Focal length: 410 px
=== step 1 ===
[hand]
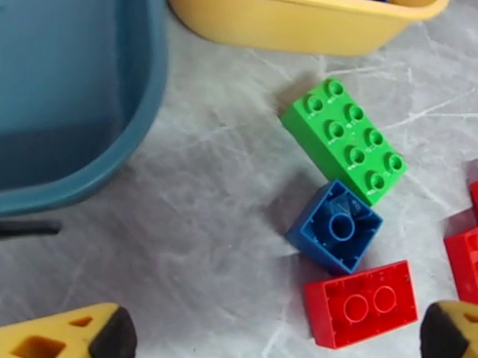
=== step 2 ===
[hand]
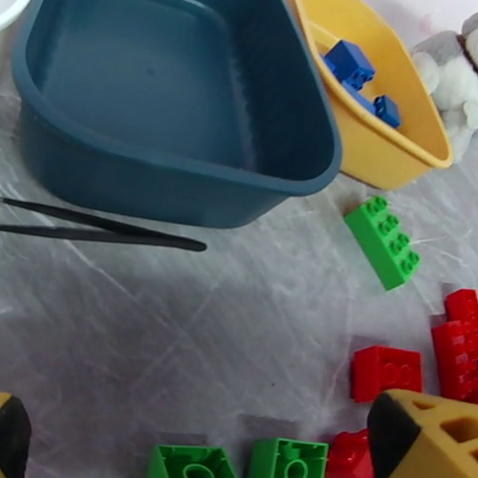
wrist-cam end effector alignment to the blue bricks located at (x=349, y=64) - right: 142 millimeters; up: 59 millimeters
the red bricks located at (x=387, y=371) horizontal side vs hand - right
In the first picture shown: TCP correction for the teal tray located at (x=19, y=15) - left: 142 millimeters; up: 54 millimeters
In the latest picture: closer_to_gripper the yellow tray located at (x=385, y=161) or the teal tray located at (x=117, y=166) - the teal tray
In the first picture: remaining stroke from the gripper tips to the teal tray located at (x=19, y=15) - 129 millimeters
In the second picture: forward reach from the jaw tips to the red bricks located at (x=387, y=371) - 85 millimeters
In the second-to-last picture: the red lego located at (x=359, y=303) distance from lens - 170 millimeters
